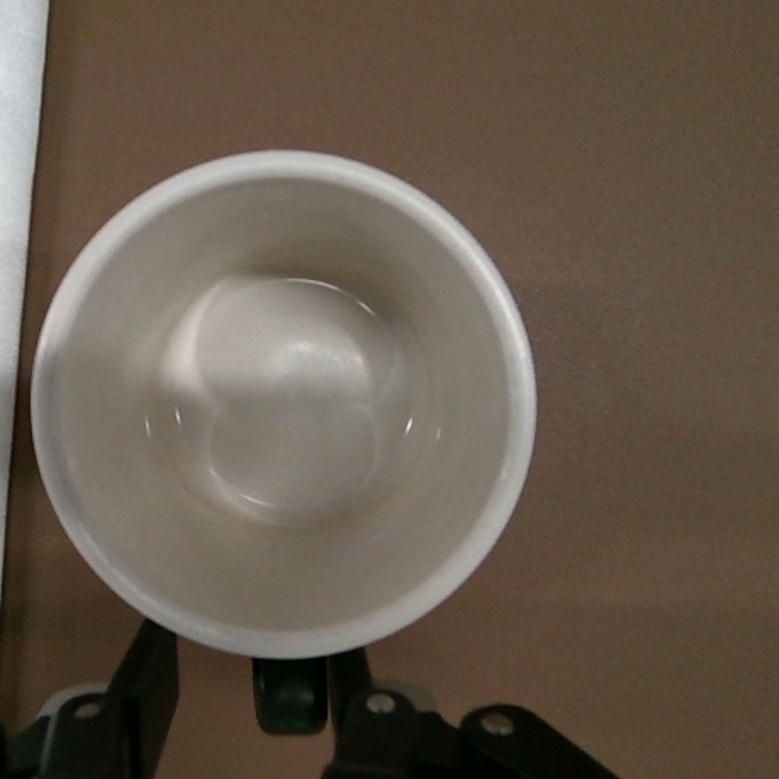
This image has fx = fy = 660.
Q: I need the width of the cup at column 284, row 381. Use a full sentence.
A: A grasp on the cup at column 284, row 381 requires a jaw opening of about 9.4 cm.
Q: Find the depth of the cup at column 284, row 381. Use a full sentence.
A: From where the picture was taken, the cup at column 284, row 381 is about 20.4 cm away.
